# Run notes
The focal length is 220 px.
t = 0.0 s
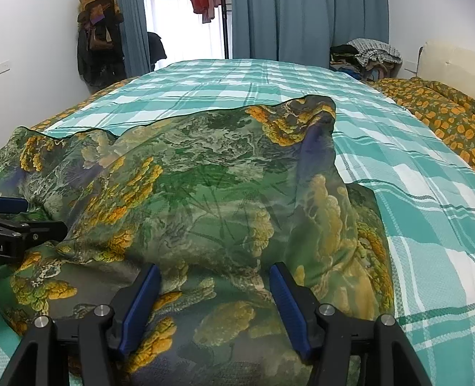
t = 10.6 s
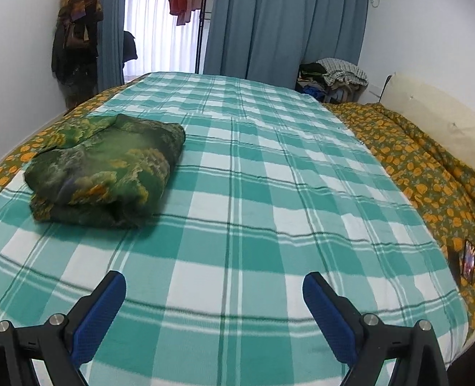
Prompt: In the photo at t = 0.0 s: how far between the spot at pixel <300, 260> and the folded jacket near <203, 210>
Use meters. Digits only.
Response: 0.066

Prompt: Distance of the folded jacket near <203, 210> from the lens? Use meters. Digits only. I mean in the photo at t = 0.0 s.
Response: 0.135

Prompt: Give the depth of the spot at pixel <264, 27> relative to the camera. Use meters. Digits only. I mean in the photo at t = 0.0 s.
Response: 1.680

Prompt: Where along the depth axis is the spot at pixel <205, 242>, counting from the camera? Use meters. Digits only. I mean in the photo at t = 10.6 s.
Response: 0.317

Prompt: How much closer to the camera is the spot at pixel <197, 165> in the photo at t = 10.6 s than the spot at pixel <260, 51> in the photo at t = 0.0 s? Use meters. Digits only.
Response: 1.360

